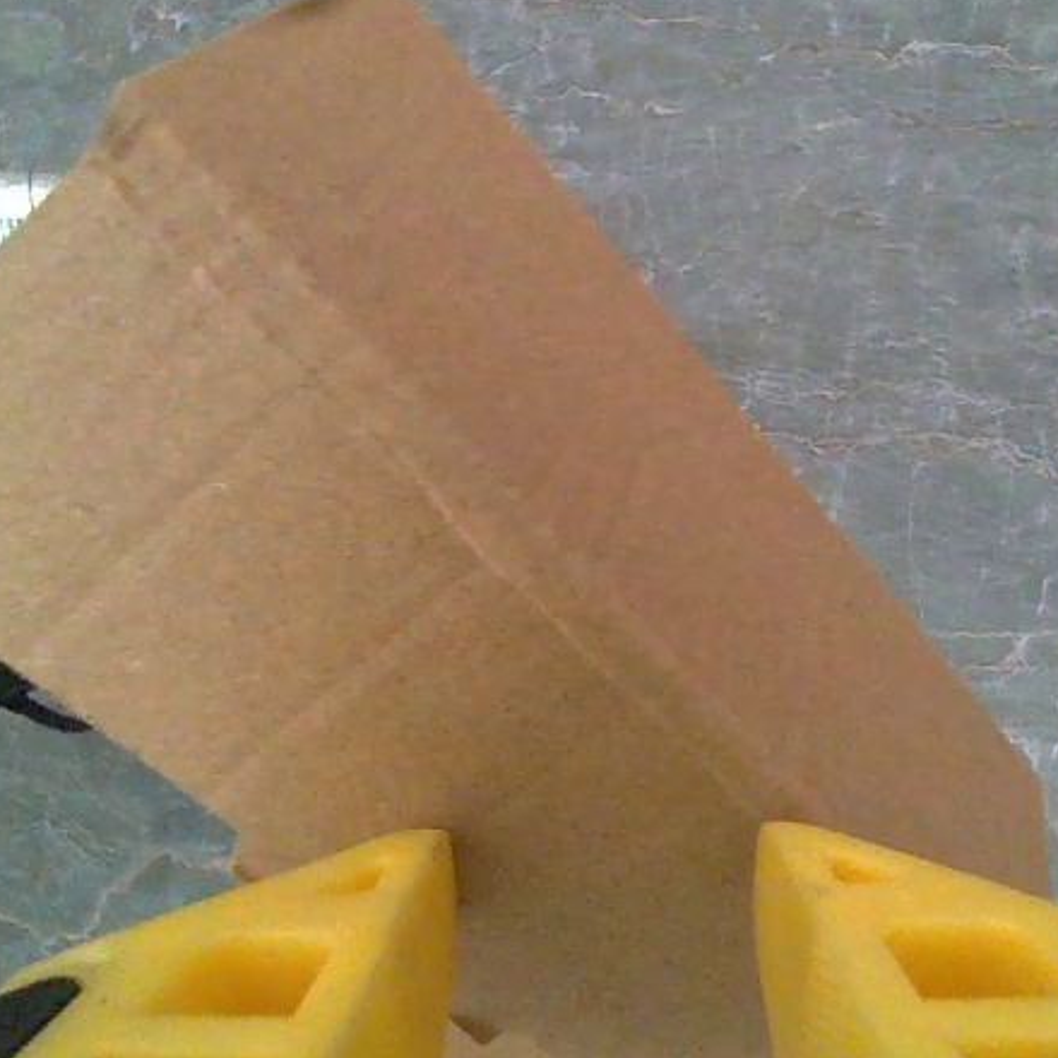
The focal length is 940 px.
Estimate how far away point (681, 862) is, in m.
0.10
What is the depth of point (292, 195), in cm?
7.6
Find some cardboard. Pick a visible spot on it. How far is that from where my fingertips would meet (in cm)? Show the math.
Where the fingertips would meet: pixel (600, 867), depth ≈ 9.3 cm
Cardboard: pixel (311, 450), depth ≈ 7.7 cm
Ahead = object depth − fingertip depth = 7.7 − 9.3 = -1.6 cm
Right of the fingertips ≈ -2.4 cm
Down from the fingertips ≈ -4.0 cm
Straight-line distance = √(ahead² + right² + down²) = √((-1.6)² + (-2.4)² + (-4.0)²) = 4.9 cm
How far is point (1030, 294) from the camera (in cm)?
30.7
